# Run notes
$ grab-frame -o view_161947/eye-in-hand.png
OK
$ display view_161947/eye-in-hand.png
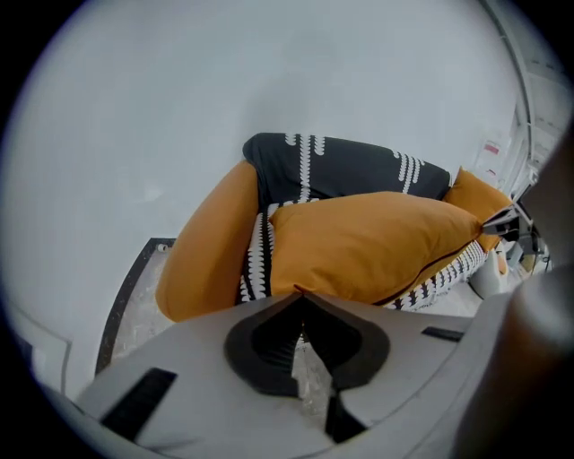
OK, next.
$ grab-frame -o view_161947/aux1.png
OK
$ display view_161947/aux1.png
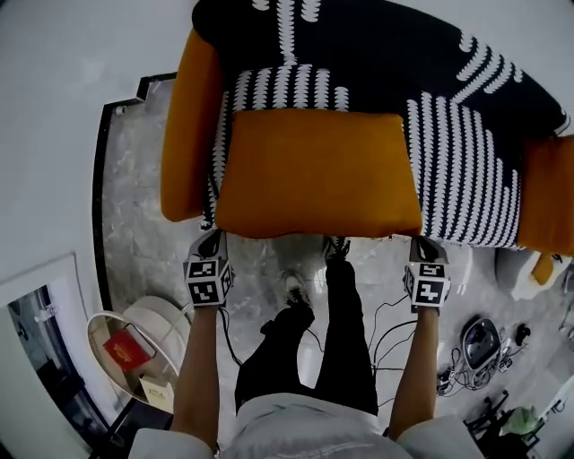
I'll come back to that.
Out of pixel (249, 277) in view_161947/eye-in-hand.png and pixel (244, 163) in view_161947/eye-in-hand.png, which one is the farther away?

Pixel (244, 163) in view_161947/eye-in-hand.png

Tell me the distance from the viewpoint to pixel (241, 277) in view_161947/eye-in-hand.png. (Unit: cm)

30.7 centimeters

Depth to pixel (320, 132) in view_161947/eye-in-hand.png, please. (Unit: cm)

53.7 centimeters

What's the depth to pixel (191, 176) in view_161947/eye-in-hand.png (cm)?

56.6 centimeters

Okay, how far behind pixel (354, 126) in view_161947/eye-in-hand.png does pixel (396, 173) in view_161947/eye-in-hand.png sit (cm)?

9.7 centimeters

